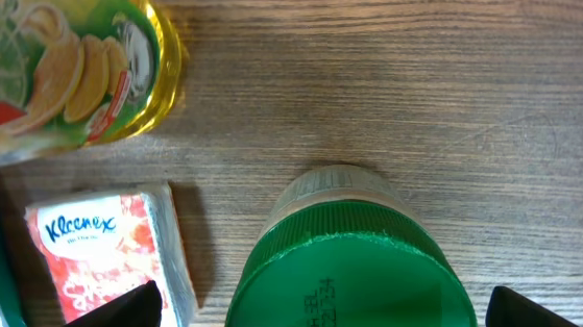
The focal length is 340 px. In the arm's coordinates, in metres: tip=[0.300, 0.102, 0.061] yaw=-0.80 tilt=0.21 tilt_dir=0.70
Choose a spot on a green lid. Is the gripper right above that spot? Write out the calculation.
Green lid: at (351, 299)
Where the gripper would land: (323, 302)
Offset right in the image ~ 0.007 m
Offset up in the image ~ 0.007 m
Image right, in the arm's axes = (cos(yaw), sin(yaw)) = (cos(-0.80), sin(-0.80)) = (0.697, -0.717)
Image up, in the arm's axes = (-sin(yaw), cos(yaw)) = (0.717, 0.697)
Move = offset right * image right + offset up * image up = 0.007 * (0.697, -0.717) + 0.007 * (0.717, 0.697) = (0.010, 0.000) m
Goal = tip + move = (0.300, 0.102) + (0.010, 0.000) = (0.310, 0.102) m
Distance to move = sqrt(0.010**2 + 0.000**2) = 0.010 m
Lined up (within 0.02 m)? 0.010 < 0.02, so yes
